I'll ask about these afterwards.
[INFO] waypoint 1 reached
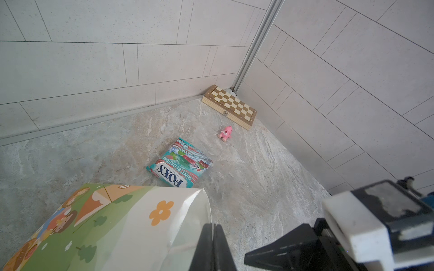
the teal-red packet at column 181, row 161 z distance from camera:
45 centimetres.
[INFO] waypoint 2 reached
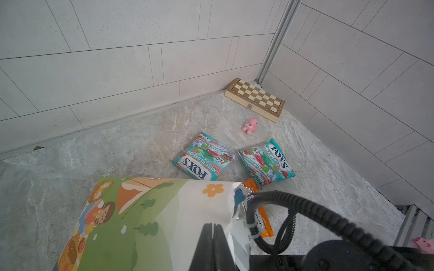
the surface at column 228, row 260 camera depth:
6 centimetres.
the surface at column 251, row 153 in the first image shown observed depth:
60 centimetres.
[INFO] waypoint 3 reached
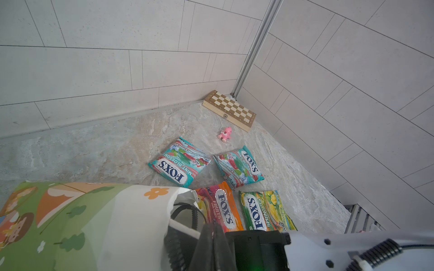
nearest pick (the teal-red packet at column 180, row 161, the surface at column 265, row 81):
The teal-red packet at column 180, row 161.
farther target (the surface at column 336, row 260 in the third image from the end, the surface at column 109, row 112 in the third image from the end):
The surface at column 109, row 112 in the third image from the end.
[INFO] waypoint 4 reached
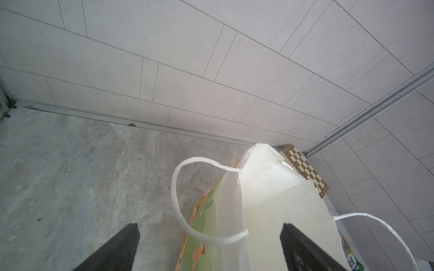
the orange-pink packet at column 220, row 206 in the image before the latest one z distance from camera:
43 centimetres.
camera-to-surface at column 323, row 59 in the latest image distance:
46 centimetres.
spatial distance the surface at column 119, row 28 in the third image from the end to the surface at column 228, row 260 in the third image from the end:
48 centimetres.
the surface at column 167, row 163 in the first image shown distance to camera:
43 centimetres.
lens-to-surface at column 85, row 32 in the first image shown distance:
33 centimetres.
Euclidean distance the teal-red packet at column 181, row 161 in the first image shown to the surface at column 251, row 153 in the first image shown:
29 centimetres.
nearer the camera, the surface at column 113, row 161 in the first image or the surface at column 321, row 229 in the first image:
The surface at column 321, row 229 in the first image.
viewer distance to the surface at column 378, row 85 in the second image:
48 centimetres.
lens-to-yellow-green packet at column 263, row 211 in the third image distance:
45 centimetres.
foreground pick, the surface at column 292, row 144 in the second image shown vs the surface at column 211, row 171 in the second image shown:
The surface at column 211, row 171 in the second image shown.
